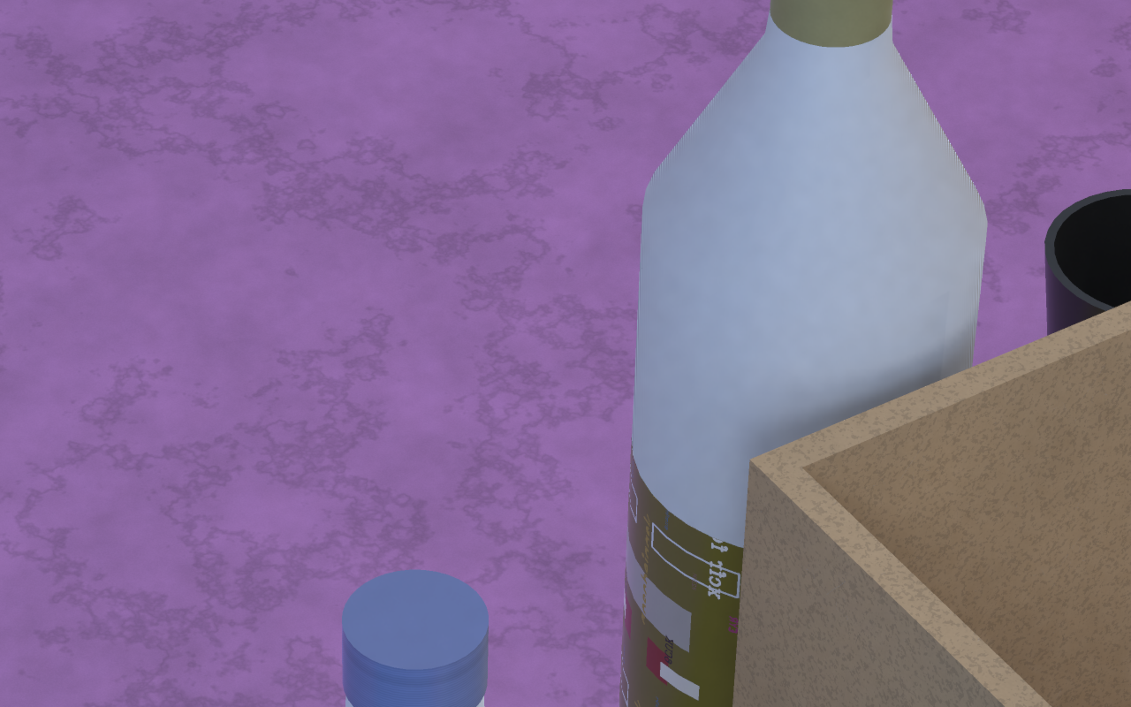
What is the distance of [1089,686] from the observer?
1.175 metres

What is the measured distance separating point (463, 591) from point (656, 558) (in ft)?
0.857

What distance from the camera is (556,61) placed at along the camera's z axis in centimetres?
273.1

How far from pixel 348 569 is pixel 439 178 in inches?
14.03

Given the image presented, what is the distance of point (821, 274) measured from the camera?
1.071 m

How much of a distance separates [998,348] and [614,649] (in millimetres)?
345

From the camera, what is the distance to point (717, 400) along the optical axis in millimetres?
1099

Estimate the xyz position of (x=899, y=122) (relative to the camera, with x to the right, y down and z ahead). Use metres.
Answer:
(0.082, -0.057, 1.071)

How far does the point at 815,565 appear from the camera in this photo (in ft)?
3.415

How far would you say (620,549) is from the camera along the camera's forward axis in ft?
7.798

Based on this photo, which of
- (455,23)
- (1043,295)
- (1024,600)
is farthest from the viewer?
(455,23)

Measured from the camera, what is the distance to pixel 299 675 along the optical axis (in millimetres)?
2293

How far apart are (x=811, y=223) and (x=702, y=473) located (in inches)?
3.27

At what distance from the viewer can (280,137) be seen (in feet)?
8.733

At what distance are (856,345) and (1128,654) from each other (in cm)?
15.2

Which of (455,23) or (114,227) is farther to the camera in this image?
(455,23)

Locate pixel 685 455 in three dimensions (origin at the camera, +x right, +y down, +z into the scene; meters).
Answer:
(0.031, 0.026, 1.118)

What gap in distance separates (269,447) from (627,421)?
203mm

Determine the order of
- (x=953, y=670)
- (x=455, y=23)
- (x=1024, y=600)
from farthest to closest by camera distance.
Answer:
(x=455, y=23) → (x=1024, y=600) → (x=953, y=670)

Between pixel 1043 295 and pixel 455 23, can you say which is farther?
pixel 455 23

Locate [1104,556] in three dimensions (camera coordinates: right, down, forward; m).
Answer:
(0.142, 0.053, 1.144)

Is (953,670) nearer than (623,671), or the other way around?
(953,670)

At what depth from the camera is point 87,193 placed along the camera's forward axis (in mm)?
2613
